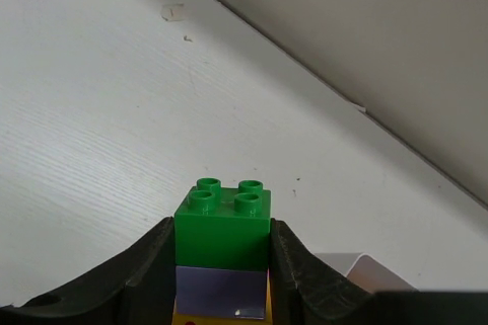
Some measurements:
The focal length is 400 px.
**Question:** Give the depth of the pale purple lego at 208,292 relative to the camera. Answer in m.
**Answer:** 0.138

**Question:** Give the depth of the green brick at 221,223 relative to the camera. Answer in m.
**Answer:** 0.131

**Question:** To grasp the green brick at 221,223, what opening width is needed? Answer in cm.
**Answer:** 3.1

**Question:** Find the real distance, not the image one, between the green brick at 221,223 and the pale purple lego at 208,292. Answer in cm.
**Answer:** 2.6

